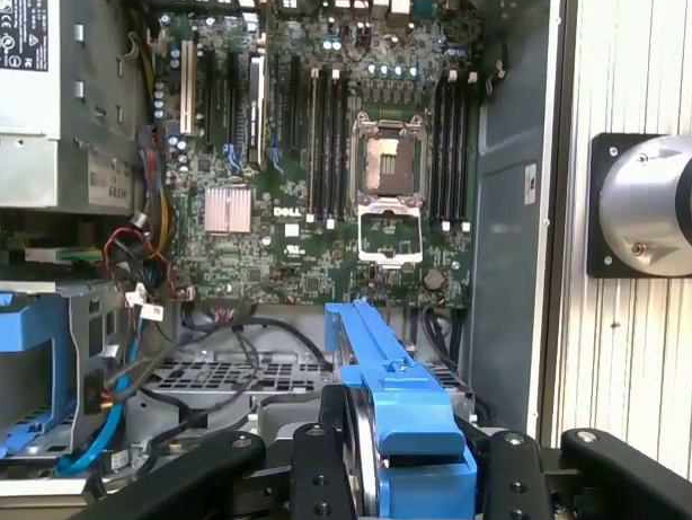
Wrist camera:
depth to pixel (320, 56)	0.444 m
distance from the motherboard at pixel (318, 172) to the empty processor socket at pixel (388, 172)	0.071 m
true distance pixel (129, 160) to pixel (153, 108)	0.067 m
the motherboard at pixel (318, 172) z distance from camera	0.449 m
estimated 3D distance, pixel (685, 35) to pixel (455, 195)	0.335 m
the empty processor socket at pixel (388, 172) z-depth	0.454 m
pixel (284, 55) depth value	0.442 m
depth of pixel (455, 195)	0.461 m
